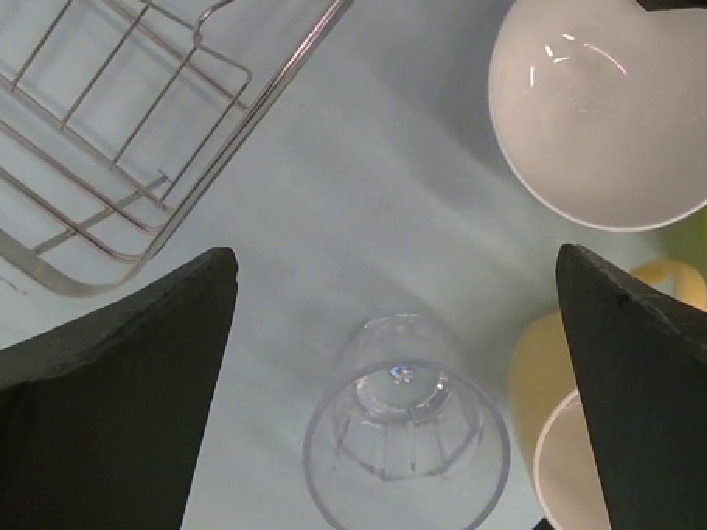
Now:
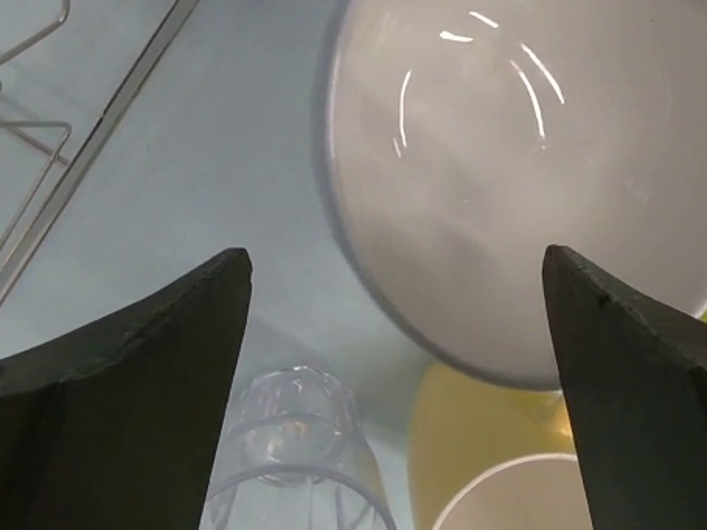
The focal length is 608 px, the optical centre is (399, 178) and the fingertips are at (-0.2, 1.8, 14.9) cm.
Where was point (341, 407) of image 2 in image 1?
[445, 352]
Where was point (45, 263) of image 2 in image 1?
[212, 197]
